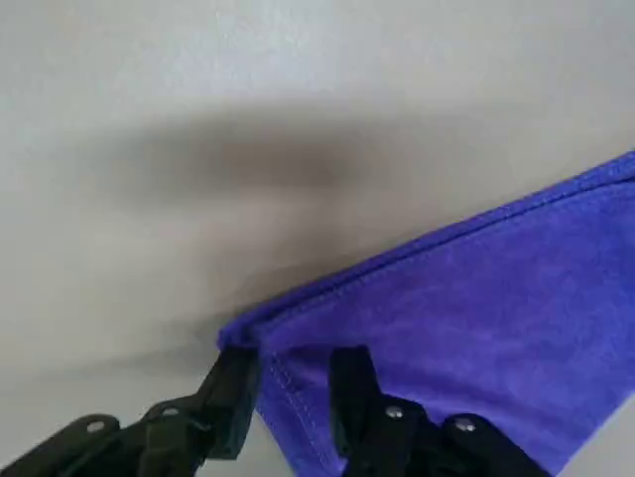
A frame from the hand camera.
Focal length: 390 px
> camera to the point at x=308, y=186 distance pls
15.1 centimeters
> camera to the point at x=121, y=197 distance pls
14.7 centimeters
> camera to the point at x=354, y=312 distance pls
17.0 centimeters
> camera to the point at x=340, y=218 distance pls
15.7 centimeters
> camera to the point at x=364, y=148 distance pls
14.7 centimeters
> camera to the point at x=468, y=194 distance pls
15.7 centimeters
